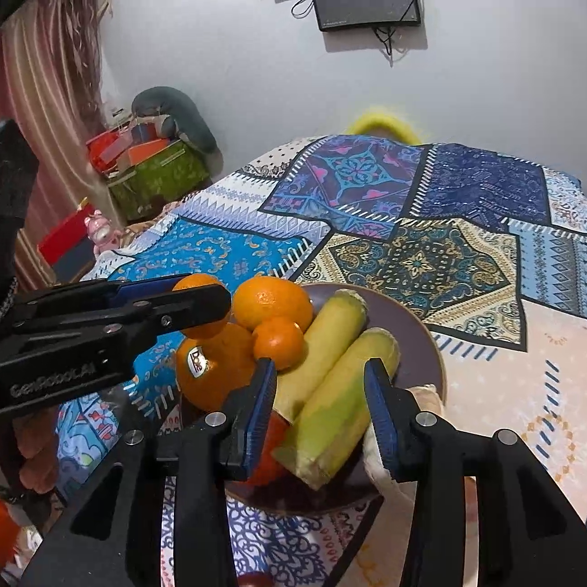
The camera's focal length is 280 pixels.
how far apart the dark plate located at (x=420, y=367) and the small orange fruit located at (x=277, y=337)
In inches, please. roughly 4 inches
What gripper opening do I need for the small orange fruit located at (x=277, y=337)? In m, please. Best guess: 0.03 meters.
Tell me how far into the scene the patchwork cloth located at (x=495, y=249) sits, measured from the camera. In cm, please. Looks like 27 centimeters.
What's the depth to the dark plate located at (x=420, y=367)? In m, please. About 0.18 meters from the camera.
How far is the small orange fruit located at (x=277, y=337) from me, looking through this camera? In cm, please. It's 17 centimeters away.
